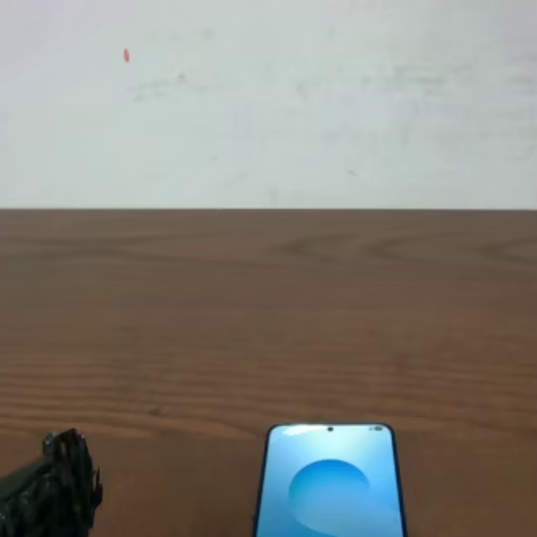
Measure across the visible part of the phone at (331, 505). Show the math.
Real size ≈ 7.5 cm
Edge pixels: (258, 505), (402, 505)
Size in the image = 402 - 258 = 144 px
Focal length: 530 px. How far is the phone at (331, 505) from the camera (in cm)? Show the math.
Depth = focal length · real size / size in the image = 530 · 7.5 / 144 = 27.6 cm
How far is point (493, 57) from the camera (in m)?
0.54
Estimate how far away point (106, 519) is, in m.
0.28
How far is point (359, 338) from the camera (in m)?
0.41
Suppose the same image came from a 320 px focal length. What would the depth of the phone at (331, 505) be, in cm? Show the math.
Depth = focal length · real size / size in the image = 320 · 7.5 / 144 = 16.7 cm
